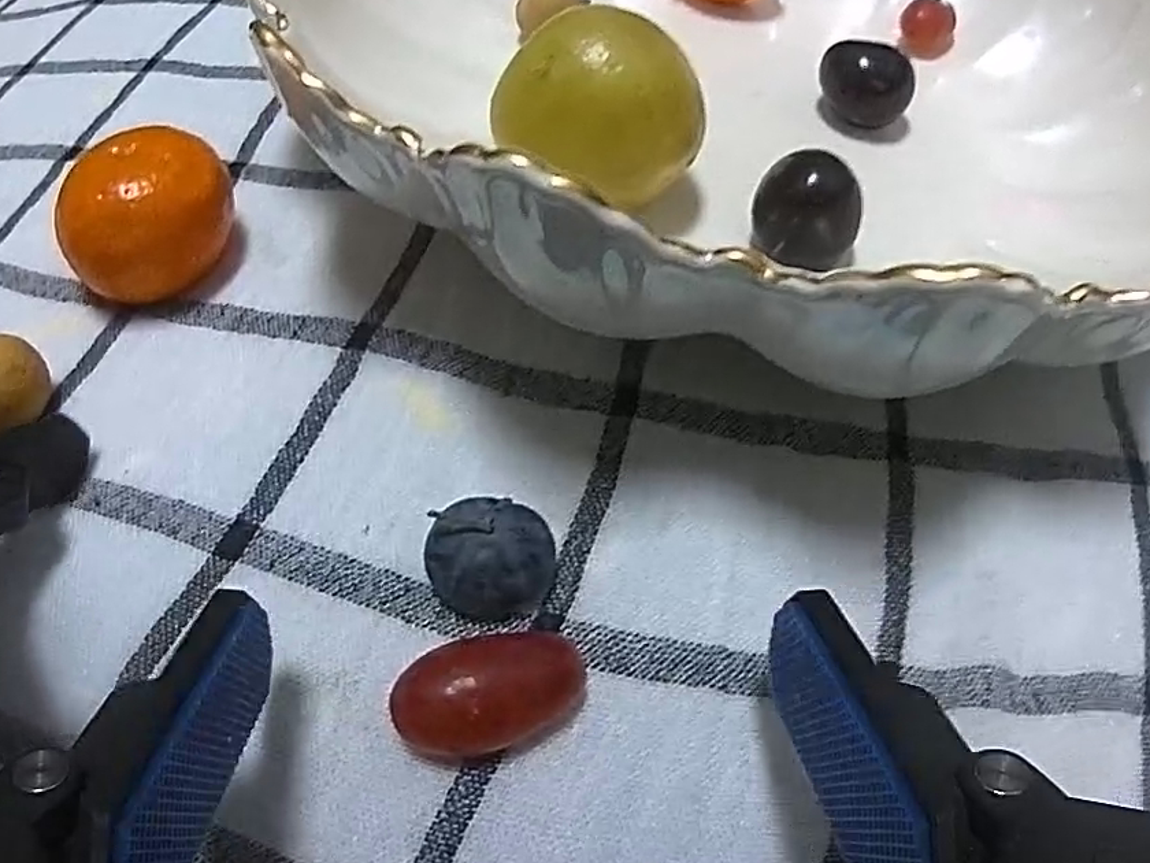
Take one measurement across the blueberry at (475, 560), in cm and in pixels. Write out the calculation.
Actual span ~ 2.3 cm
Endpoints: (422, 560), (556, 560)
Span in the image = 556 - 422 = 134 px
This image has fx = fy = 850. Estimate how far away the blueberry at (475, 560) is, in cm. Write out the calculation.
Depth = focal length * actual span / span in the image = 850 * 2.3 / 134 = 14.6 cm
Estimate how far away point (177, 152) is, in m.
0.181
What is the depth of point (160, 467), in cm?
16.2
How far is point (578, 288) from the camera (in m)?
0.133
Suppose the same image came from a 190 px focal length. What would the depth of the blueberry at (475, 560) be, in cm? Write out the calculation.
Depth = focal length * actual span / span in the image = 190 * 2.3 / 134 = 3.3 cm
